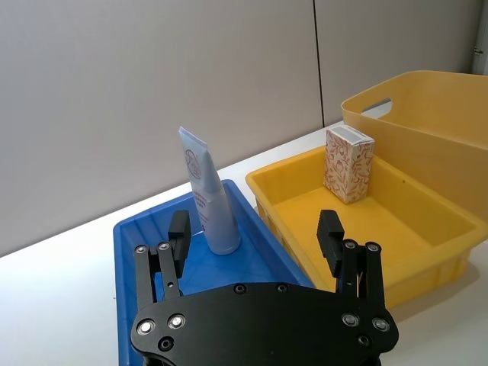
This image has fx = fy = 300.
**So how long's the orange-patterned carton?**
Approximately 0.099 m.

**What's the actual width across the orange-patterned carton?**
Approximately 0.060 m.

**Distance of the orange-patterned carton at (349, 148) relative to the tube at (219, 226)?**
Approximately 0.184 m.

